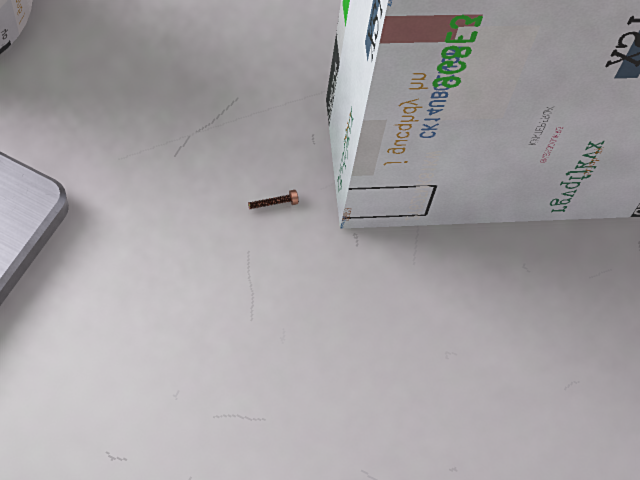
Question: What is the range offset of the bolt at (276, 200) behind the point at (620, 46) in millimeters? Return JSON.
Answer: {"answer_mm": 88}

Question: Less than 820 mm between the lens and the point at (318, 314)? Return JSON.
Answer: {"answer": true}

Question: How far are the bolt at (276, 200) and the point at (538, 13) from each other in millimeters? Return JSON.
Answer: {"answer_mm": 140}

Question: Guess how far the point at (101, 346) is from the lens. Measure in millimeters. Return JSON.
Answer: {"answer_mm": 395}

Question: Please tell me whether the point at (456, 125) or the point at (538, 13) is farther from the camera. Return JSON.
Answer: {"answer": "point at (456, 125)"}

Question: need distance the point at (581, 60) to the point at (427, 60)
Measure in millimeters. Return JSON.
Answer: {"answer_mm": 48}

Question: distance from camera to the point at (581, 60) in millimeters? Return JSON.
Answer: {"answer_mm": 340}

